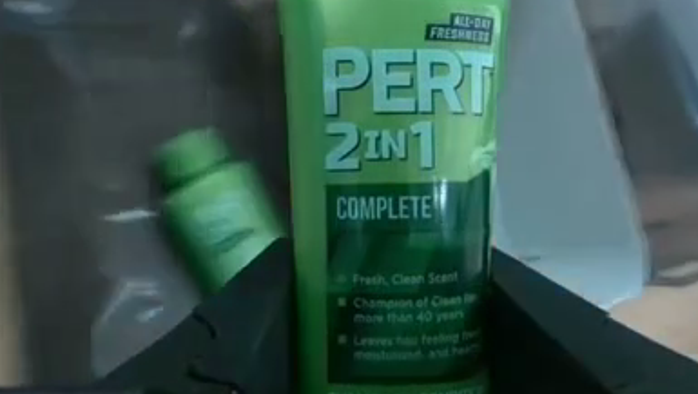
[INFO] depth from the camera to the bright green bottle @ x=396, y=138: 3.2 in.
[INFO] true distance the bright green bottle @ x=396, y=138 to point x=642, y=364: 1.6 in.
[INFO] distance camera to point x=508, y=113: 13.3 in.
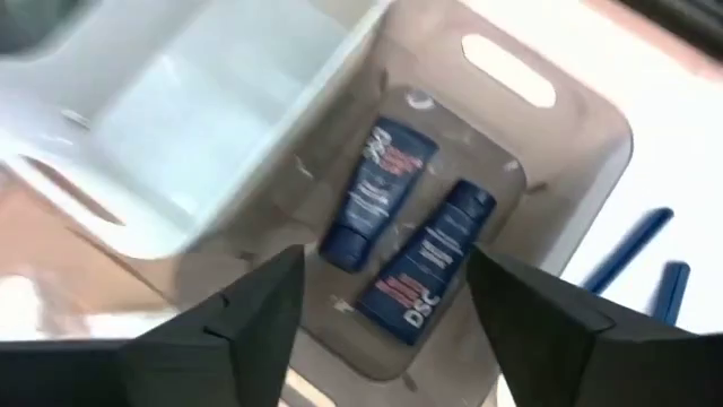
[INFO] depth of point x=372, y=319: 8.9 in.
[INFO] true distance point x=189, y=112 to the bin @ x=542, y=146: 9.1 in.
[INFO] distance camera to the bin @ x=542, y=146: 8.9 in.
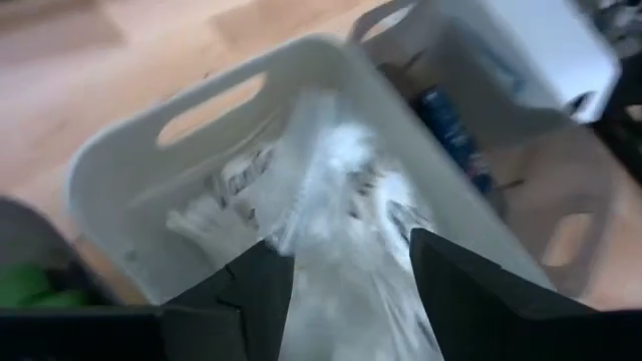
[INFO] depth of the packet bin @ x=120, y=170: 4.6 in.
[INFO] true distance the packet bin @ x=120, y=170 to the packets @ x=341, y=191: 3.7 in.
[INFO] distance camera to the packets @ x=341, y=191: 6.3 in.
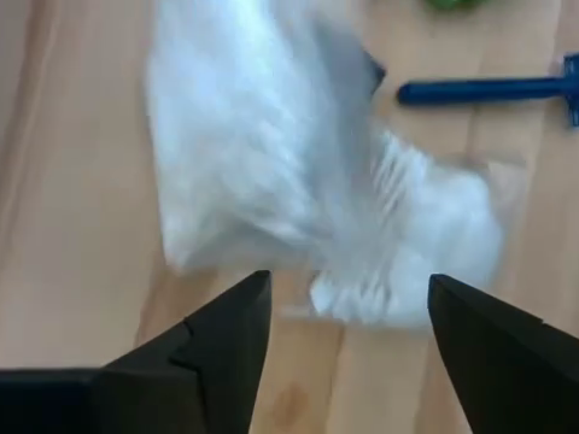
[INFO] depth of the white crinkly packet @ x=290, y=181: 5.8 in.
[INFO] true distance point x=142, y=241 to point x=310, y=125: 3.1 in.
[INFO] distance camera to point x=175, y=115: 5.9 in.
